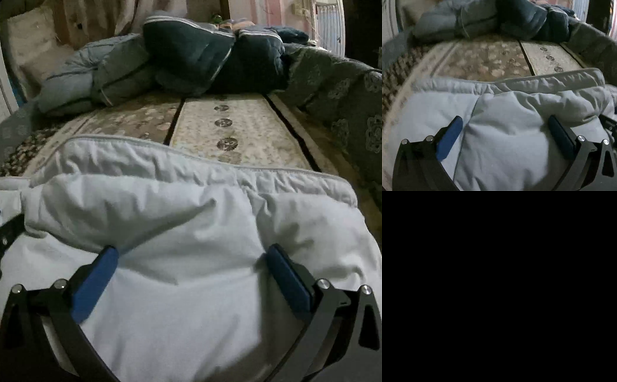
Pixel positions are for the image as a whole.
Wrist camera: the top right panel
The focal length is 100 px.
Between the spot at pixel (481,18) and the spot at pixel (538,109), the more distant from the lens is the spot at pixel (481,18).
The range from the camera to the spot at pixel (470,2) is 0.596 m.
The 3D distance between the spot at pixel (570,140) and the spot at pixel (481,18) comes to 0.822 m.
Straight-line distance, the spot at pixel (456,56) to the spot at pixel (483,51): 0.145 m.
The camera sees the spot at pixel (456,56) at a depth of 0.486 m.
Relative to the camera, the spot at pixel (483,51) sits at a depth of 0.492 m.
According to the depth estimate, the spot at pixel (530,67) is 0.401 m from the camera.
